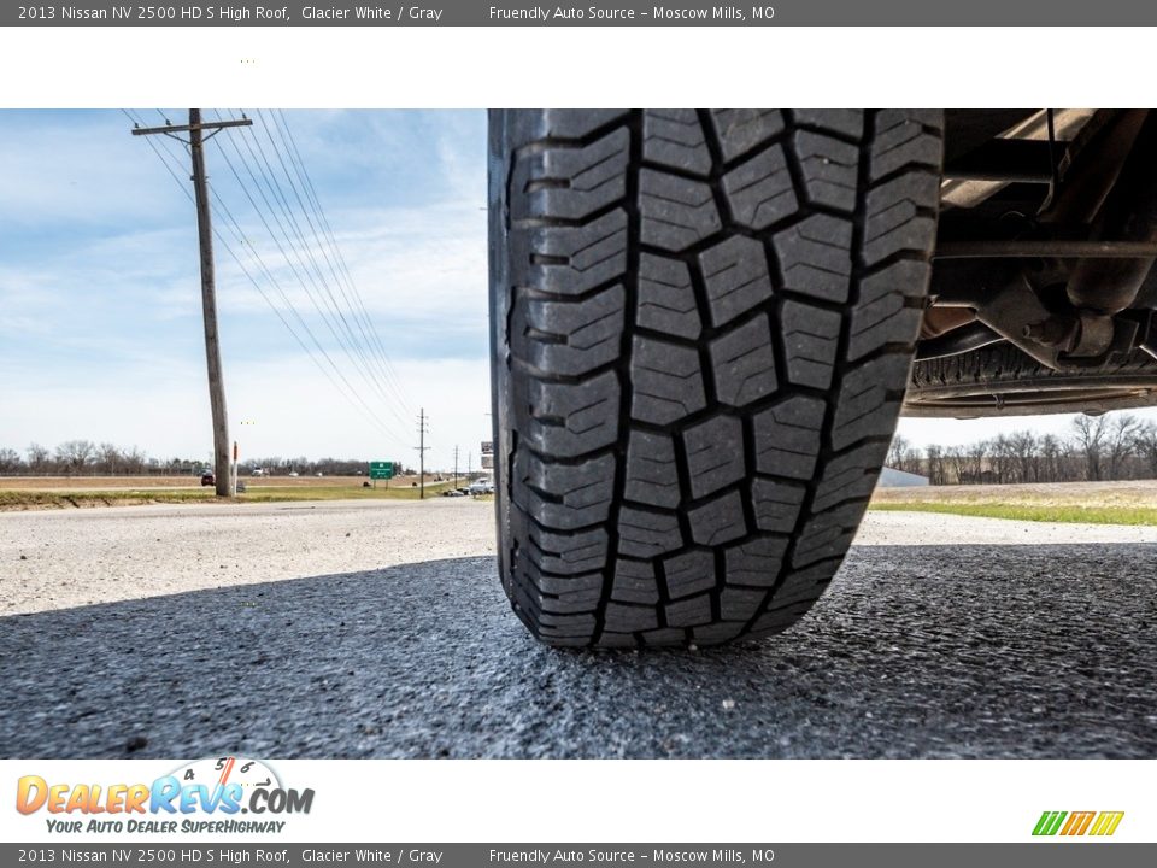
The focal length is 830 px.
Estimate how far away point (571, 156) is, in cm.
40.7
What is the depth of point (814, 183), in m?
0.409
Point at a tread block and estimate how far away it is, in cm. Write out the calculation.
Position in the image: (573, 177)
Edge pixels: (514, 200), (629, 156)
Apparent size = √((629 − 514)² + (200 − 156)²) = 123 px
Actual size ≈ 6.1 cm
Depth = focal length × actual size / apparent size = 830 × 6.1 / 123 = 41.2 cm
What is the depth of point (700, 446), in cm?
44.4
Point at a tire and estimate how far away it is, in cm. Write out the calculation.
Position in the image: (696, 359)
Edge pixels: (612, 645), (771, 113)
Apparent size = √((771 − 612)² + (645 − 113)²) = 555 px
Actual size ≈ 28.7 cm
Depth = focal length × actual size / apparent size = 830 × 28.7 / 555 = 42.9 cm
